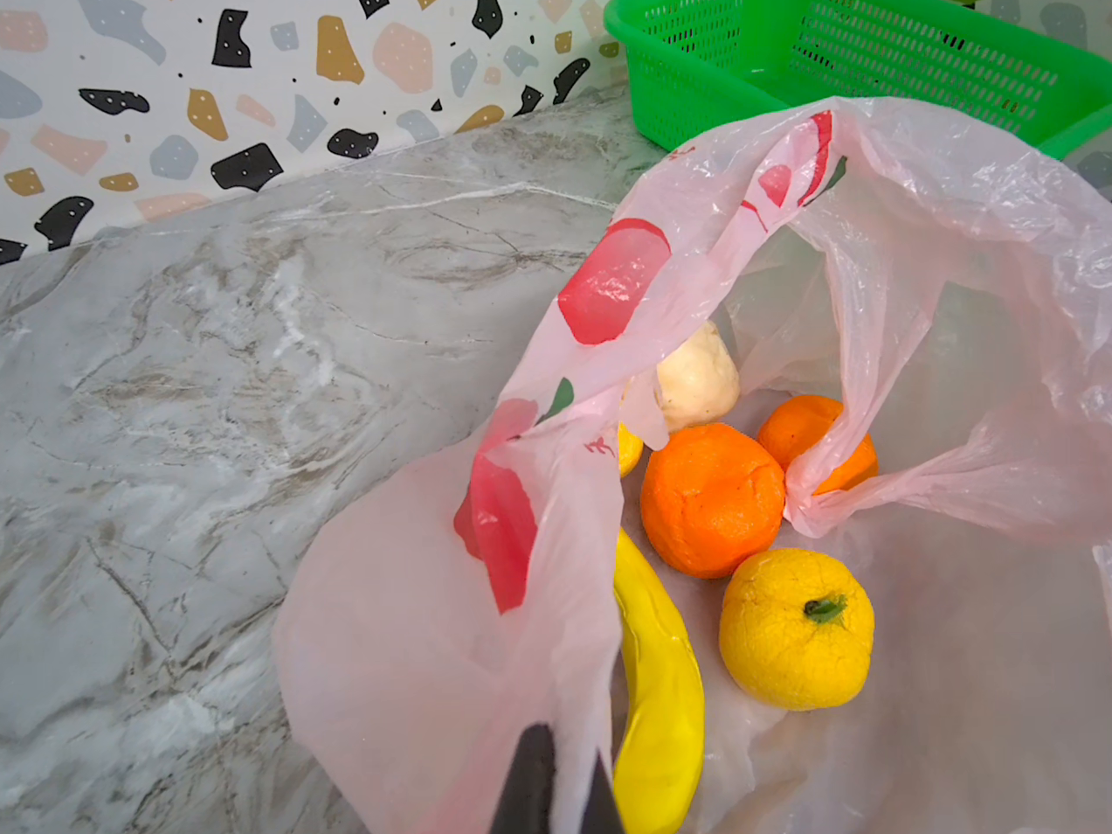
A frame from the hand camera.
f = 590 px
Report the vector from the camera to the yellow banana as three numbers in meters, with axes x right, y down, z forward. (0.039, 0.101, 0.240)
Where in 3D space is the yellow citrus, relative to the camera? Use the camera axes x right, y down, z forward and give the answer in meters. (0.093, 0.075, 0.239)
